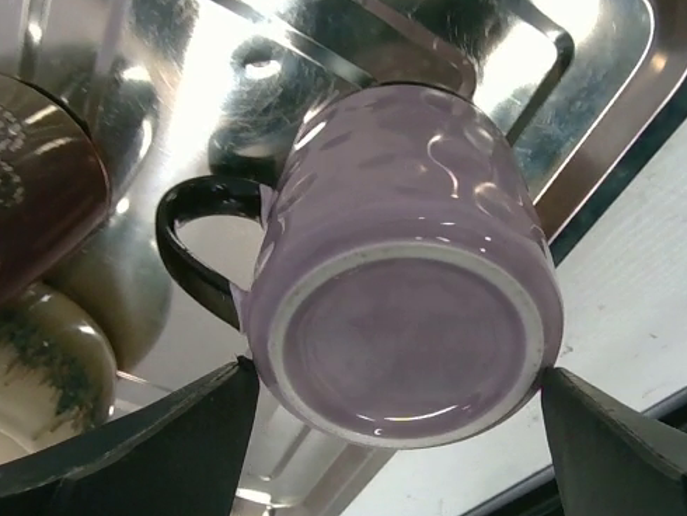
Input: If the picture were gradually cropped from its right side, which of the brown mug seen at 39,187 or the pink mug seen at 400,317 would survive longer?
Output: The brown mug
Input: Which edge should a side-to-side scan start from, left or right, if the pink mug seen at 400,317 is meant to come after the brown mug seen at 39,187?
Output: Left
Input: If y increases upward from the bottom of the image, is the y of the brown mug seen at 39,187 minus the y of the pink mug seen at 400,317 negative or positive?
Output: Positive
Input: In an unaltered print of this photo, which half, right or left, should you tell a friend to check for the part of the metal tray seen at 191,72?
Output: Left
